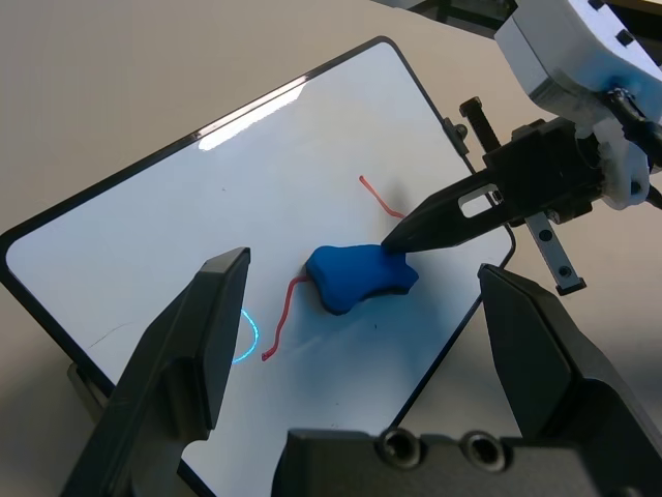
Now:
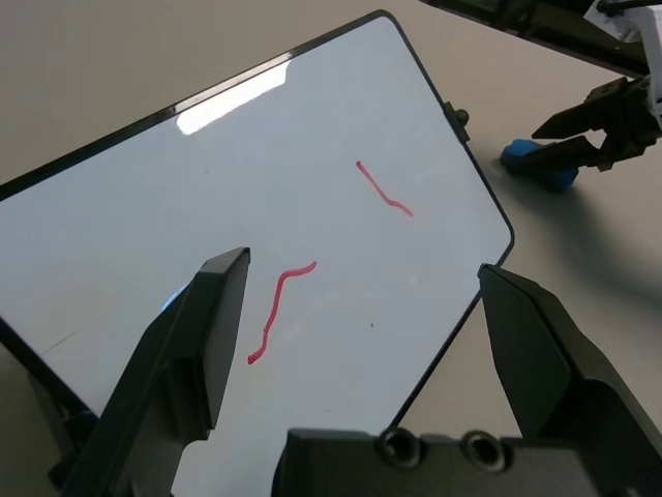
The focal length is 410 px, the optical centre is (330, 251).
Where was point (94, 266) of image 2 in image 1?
[129, 273]
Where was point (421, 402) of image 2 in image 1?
[425, 400]
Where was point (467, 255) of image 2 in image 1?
[467, 261]
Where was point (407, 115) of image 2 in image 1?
[407, 132]
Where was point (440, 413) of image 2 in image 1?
[443, 411]
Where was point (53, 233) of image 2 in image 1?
[94, 245]
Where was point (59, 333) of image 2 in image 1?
[100, 331]
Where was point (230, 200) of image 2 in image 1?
[245, 214]
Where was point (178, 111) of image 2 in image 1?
[199, 137]
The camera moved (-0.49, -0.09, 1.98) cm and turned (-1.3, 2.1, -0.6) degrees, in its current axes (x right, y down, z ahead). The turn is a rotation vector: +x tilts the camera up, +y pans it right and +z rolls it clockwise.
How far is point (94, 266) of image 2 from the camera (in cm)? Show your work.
In image 1: (129, 273)
Lens distortion: small
Corrected for the turn = (129, 273) rotated by (1.3, -2.1, 0.6) degrees = (110, 262)
Disparity in x = 110 - 94 = 16 px
Pixels from centre = 110 - 330 = -220 px
Depth = (focal length * move right - pixels from centre * move ahead) / disparity = (410 * (-0.49) - (-220) * 1.98) / 16 = (-200.9 - (-435.6)) / 16 = 234.7 / 16 = 14.7 cm
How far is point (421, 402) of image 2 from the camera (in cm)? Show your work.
In image 1: (425, 400)
Lens distortion: small
Corrected for the turn = (425, 400) rotated by (1.3, -2.1, 0.6) degrees = (407, 389)
Disparity in x = 407 - 421 = -14 px
Pixels from centre = 407 - 330 = 77 px
Depth = (focal length * move right - pixels from centre * move ahead) / disparity = (410 * (-0.49) - 77 * 1.98) / (-14) = (-200.9 - 152.46) / (-14) = -353.36 / (-14) = 25.2 cm
